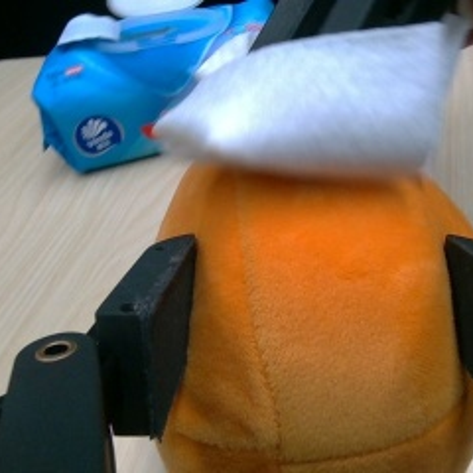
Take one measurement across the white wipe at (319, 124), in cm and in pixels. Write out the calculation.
Real span ≈ 2.8 cm
Edges: (305, 37), (327, 174)
Apparent span = √((327 - 305)² + (174 - 37)²) = 139 px
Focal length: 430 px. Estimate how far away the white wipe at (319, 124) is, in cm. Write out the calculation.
Depth = focal length × real span / apparent span = 430 × 2.8 / 139 = 8.7 cm
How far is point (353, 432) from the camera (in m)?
0.069
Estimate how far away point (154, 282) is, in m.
0.072
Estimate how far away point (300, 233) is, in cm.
8.2
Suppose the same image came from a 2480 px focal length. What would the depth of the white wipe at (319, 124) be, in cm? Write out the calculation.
Depth = focal length × real span / apparent span = 2480 × 2.8 / 139 = 50.0 cm
